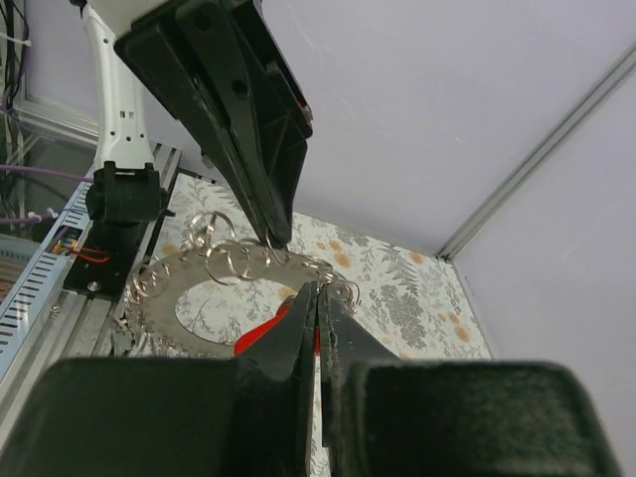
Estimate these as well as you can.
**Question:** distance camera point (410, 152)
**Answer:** 0.859 m

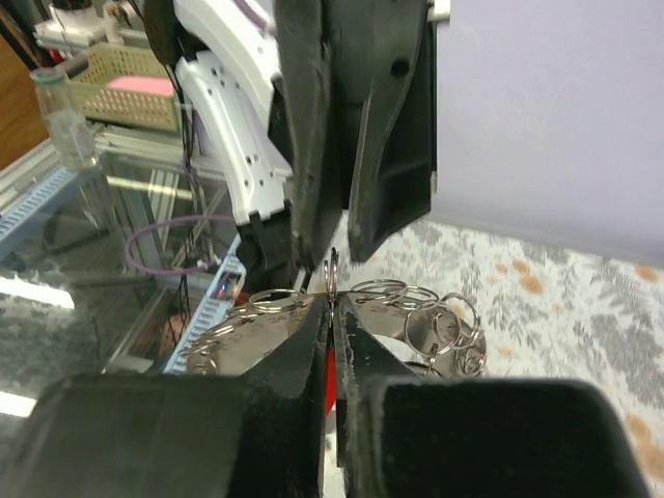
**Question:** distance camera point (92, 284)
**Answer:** 0.580 m

